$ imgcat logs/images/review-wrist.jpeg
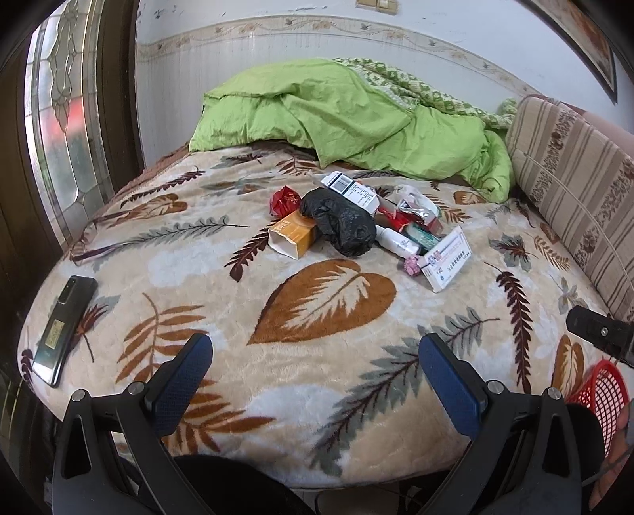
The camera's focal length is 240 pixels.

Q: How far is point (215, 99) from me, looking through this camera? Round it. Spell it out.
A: Sixty-seven centimetres.
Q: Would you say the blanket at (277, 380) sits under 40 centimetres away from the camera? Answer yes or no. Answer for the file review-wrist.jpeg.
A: Yes.
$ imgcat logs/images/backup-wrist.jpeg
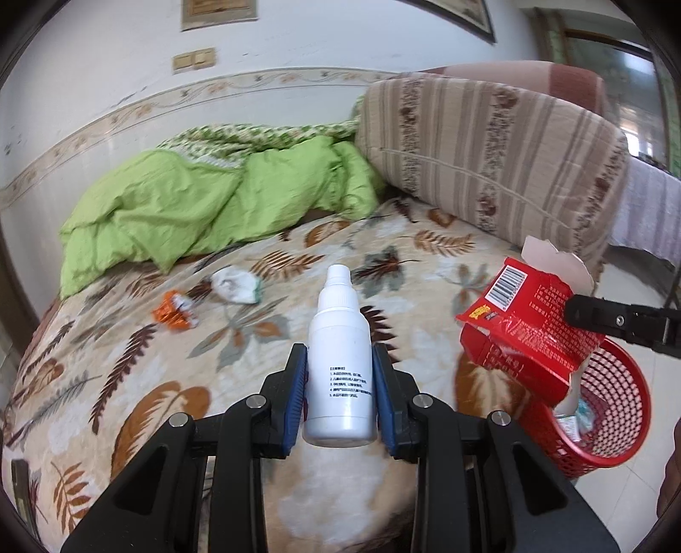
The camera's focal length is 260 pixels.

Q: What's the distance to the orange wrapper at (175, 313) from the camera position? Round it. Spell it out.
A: Thirty-six centimetres.
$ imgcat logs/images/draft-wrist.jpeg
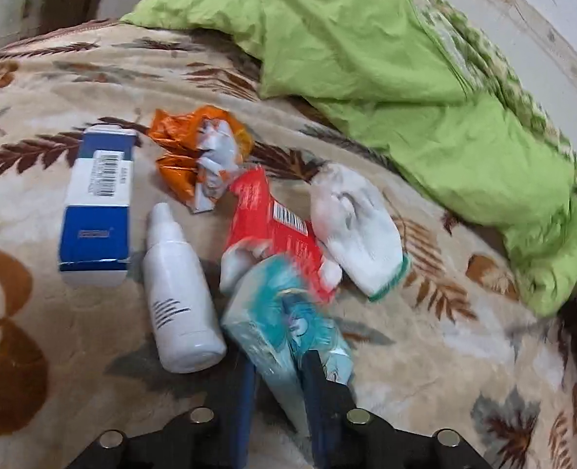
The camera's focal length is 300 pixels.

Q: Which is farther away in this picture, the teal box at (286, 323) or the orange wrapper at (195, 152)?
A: The orange wrapper.
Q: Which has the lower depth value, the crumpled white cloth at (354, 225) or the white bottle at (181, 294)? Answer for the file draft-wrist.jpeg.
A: The white bottle.
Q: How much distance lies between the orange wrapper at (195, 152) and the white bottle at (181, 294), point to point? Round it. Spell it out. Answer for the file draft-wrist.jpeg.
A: Ten centimetres.
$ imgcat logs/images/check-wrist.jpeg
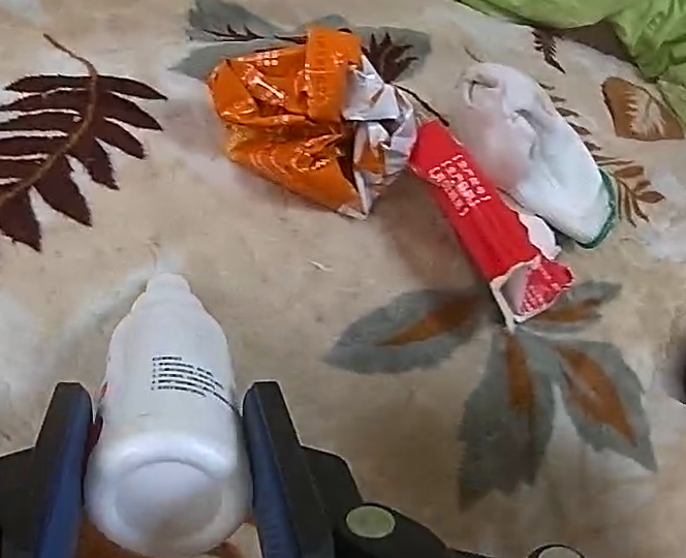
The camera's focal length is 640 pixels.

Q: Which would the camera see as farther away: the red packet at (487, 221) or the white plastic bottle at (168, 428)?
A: The red packet.
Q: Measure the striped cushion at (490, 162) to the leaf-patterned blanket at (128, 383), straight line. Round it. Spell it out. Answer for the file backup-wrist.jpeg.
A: Seventy-eight centimetres.
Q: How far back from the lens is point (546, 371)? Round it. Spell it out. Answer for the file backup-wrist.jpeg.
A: Nine centimetres.
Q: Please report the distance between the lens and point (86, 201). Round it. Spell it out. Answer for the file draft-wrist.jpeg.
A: Twelve centimetres.
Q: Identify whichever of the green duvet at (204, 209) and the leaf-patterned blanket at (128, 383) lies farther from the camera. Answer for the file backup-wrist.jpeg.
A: The green duvet.
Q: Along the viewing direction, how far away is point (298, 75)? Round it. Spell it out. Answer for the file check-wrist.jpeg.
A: Twenty-two centimetres.
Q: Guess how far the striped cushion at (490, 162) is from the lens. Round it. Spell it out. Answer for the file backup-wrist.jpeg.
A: Forty-six centimetres.
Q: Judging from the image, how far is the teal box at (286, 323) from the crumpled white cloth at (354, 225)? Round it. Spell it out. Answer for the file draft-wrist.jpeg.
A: Eleven centimetres.
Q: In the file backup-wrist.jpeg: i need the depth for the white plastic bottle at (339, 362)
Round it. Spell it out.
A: Ten centimetres.
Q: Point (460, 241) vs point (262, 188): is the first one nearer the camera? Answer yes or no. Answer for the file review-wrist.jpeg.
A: Yes.
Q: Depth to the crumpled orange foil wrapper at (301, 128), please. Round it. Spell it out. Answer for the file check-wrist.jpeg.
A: Twenty-three centimetres.
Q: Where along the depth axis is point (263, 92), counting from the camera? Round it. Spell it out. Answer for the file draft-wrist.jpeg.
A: Forty centimetres.
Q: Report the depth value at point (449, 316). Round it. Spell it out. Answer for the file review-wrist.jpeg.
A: Twenty-five centimetres.
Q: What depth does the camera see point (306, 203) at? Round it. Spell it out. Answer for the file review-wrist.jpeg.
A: Thirty-four centimetres.
